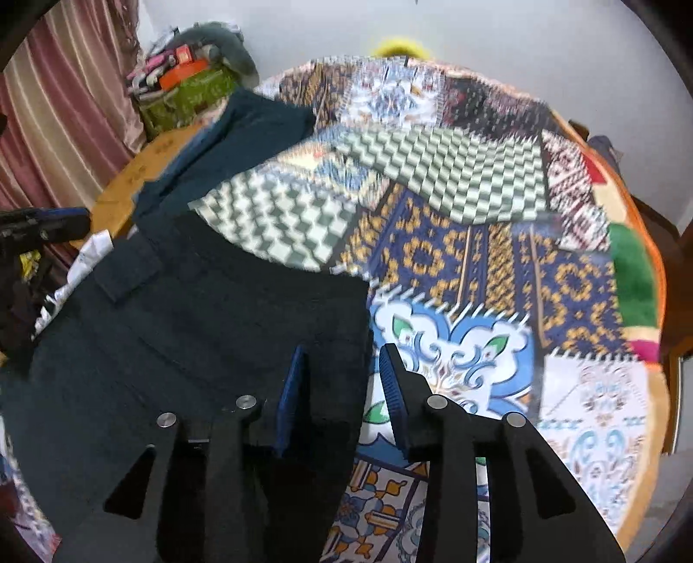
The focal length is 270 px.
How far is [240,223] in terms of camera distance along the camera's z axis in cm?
23.9

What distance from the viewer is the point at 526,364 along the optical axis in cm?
13.9

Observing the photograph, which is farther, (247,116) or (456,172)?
(247,116)

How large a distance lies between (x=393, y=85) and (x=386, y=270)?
465mm

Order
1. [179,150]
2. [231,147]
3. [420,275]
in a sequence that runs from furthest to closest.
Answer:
[179,150] → [231,147] → [420,275]

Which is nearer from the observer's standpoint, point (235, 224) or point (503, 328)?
point (503, 328)

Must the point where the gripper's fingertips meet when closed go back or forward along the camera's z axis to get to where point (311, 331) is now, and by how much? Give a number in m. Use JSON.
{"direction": "forward", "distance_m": 0.027}

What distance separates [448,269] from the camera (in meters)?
0.233

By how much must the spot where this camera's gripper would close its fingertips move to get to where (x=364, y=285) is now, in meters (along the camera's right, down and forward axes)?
(0.017, -0.038, 0.046)

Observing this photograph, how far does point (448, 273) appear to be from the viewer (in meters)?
0.230

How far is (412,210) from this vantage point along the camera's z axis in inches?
10.20

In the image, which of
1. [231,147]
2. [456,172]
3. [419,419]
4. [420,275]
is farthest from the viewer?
[231,147]

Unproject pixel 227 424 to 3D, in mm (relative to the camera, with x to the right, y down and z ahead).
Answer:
(-32, 40, 66)

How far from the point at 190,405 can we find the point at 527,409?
0.203 meters

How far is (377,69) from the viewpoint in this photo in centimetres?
46.3

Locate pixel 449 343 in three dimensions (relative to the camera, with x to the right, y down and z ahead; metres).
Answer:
(0.081, 0.040, 0.180)

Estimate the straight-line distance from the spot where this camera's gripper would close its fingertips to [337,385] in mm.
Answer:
20

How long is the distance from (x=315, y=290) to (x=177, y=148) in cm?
71.7

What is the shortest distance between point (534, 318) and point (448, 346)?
0.250ft

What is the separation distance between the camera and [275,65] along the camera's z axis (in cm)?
113.0

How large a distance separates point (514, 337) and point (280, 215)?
222 millimetres

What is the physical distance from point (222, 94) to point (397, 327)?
66.25 inches

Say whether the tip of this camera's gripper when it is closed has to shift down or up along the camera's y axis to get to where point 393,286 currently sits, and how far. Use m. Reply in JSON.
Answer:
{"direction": "up", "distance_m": 0.037}

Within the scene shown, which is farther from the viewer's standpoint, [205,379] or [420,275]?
[420,275]

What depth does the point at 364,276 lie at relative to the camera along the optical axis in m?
0.223

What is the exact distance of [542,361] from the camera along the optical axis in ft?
0.443

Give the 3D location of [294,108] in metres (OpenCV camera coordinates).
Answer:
(-0.078, -0.320, 0.400)
